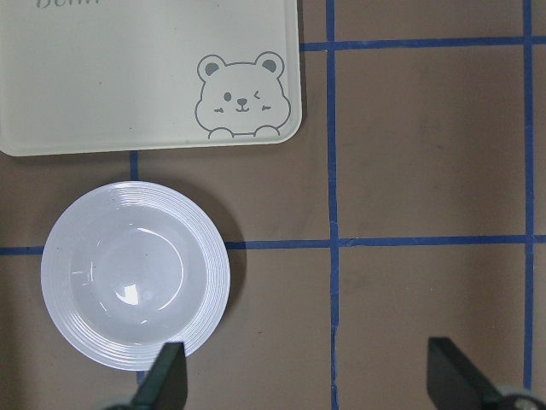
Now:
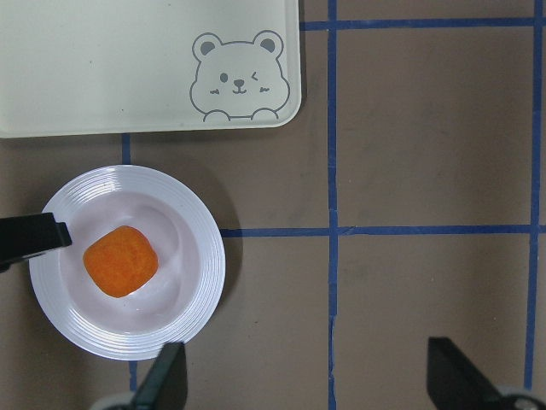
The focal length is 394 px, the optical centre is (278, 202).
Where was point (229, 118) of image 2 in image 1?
[233, 135]
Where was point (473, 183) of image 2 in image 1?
[468, 195]
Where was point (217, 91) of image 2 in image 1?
[221, 110]
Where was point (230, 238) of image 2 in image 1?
[235, 251]
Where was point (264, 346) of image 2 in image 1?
[268, 356]
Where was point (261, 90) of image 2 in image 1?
[263, 108]
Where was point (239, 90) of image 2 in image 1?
[242, 109]
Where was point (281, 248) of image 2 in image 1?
[284, 259]
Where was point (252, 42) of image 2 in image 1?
[254, 63]
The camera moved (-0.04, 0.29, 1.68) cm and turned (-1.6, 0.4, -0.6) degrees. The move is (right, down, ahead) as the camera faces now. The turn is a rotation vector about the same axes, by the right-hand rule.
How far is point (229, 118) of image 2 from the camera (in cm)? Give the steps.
In image 1: (233, 135)
Lens distortion: small
With the camera's turn undone = (233, 135) rotated by (1.6, -0.4, 0.6) degrees = (231, 123)
Disparity in y = 123 - 118 = 5 px, too small to triangulate
Depth ~ 45.5 cm
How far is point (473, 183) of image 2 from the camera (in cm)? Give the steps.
In image 1: (468, 195)
Lens distortion: small
With the camera's turn undone = (468, 195) rotated by (1.6, -0.4, 0.6) degrees = (465, 186)
Disparity in x = 465 - 473 = -8 px, too small to triangulate
Depth ~ 45.7 cm
